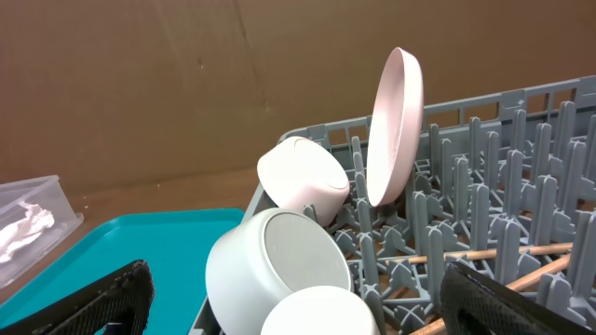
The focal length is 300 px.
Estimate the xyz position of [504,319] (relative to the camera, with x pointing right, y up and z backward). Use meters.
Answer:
(0.047, -0.035, -0.067)

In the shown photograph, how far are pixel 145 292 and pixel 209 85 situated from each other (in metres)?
0.550

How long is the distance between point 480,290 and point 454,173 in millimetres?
271

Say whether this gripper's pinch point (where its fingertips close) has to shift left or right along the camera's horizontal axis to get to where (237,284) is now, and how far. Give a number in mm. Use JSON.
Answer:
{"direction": "left", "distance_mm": 36}

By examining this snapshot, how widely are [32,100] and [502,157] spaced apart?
91.8 centimetres

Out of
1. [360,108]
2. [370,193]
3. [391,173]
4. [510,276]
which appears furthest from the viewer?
[360,108]

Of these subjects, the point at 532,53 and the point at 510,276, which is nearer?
the point at 510,276

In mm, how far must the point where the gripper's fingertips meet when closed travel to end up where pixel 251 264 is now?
103

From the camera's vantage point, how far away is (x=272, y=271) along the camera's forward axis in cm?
18.9

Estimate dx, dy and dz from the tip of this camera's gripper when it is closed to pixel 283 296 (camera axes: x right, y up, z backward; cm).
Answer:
(-0.7, -4.3, -8.6)

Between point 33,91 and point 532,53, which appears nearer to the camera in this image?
point 532,53

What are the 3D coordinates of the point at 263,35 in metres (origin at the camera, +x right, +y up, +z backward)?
(-0.057, 0.233, -0.538)

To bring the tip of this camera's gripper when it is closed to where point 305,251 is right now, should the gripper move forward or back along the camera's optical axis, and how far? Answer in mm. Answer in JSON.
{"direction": "forward", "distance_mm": 129}

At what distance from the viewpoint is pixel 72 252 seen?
1.586 ft

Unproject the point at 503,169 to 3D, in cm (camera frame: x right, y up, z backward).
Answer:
(25.9, -0.5, -37.4)

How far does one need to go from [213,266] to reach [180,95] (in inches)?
19.23

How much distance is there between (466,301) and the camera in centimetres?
8.2

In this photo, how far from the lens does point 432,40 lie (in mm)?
507

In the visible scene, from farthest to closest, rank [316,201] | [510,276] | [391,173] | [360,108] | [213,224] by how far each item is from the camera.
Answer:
1. [360,108]
2. [213,224]
3. [316,201]
4. [391,173]
5. [510,276]

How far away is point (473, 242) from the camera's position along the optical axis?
0.291m

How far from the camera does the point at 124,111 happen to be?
0.642 m

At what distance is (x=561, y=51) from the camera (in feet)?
1.633

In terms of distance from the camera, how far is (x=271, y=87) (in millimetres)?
577

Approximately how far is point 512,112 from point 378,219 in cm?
25.2

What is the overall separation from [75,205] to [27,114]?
230mm

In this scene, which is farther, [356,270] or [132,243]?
[132,243]

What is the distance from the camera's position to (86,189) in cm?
75.6
